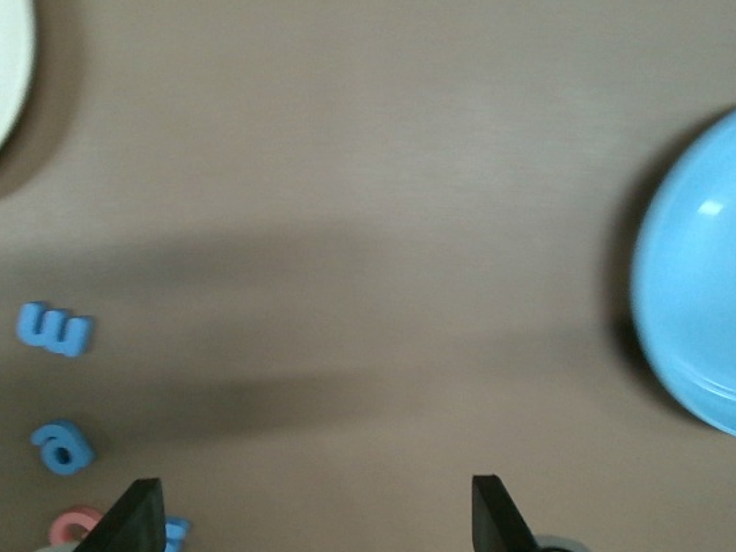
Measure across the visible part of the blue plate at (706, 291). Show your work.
Actual span ≈ 15.9 cm
Opposite edges: (707, 131), (707, 421)
Span in the image = 421 - 131 = 290 px
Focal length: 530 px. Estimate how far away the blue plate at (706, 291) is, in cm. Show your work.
Depth = focal length * actual span / span in the image = 530 * 15.9 / 290 = 29.1 cm
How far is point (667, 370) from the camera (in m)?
0.290
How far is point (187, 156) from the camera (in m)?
0.290
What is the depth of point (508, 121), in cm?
28.9
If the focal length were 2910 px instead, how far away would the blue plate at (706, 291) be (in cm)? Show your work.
Depth = focal length * actual span / span in the image = 2910 * 15.9 / 290 = 159.5 cm
